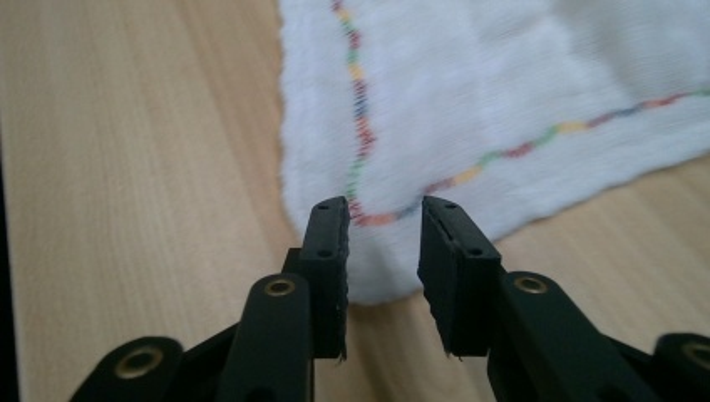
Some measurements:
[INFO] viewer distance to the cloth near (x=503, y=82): 15.5 centimeters
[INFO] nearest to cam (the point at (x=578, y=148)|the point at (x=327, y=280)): The point at (x=327, y=280)
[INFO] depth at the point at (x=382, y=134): 14.7 centimeters
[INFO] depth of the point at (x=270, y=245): 12.7 centimeters
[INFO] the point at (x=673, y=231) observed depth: 13.0 centimeters
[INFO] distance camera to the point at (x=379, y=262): 12.5 centimeters
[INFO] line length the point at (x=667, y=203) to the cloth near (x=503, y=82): 7.7 centimeters
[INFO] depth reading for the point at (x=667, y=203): 13.4 centimeters
